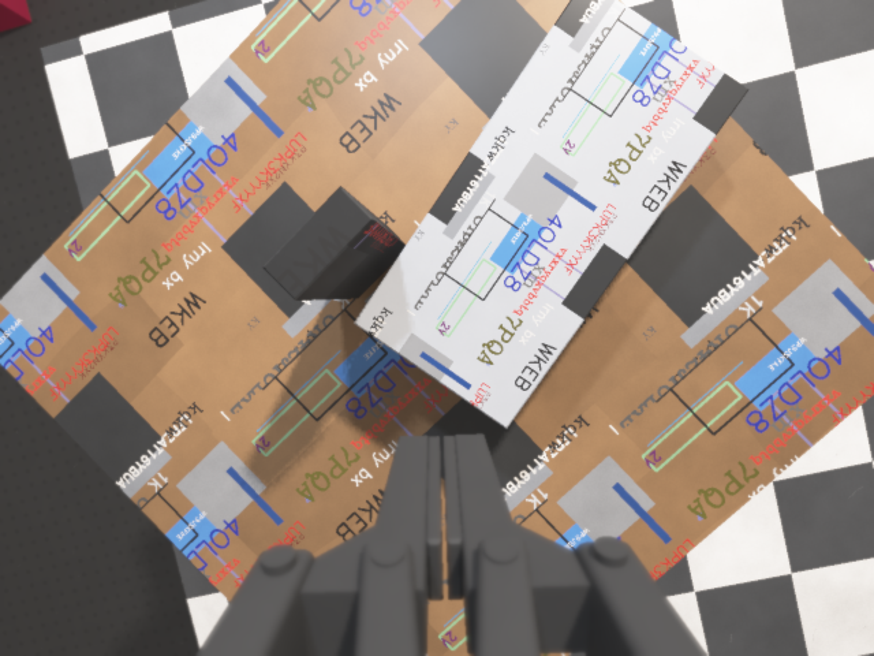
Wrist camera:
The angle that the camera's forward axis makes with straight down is 5°.
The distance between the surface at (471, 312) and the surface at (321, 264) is 9 centimeters.
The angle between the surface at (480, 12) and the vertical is 90°.
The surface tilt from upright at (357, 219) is 89°.
